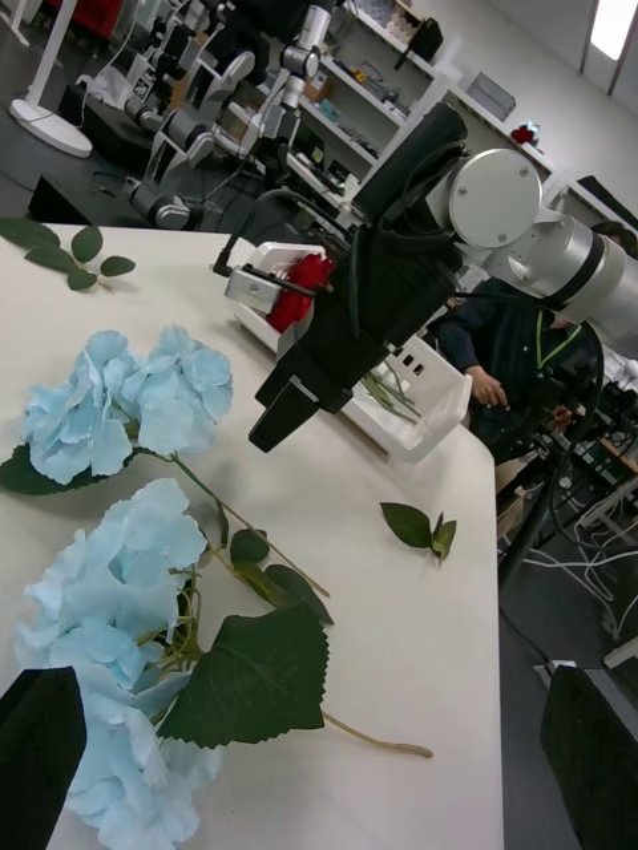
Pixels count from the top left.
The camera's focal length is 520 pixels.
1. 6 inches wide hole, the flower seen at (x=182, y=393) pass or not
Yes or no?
Yes
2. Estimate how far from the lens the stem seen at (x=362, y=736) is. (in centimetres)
36 centimetres
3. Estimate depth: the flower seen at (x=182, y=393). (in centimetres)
37 centimetres
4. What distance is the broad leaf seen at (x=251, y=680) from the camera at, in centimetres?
22 centimetres
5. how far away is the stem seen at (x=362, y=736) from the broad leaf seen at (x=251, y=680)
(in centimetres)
19 centimetres
